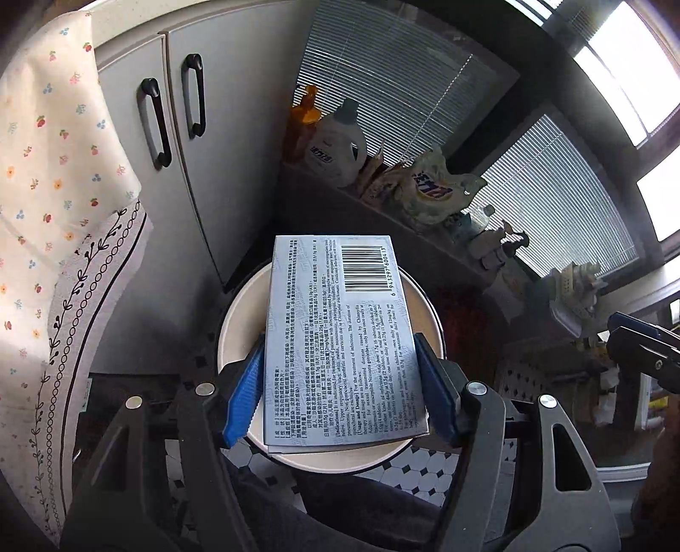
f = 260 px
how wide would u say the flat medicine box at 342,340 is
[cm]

6.2

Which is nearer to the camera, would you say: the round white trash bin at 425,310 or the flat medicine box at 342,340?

flat medicine box

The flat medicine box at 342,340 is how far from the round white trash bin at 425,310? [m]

0.207

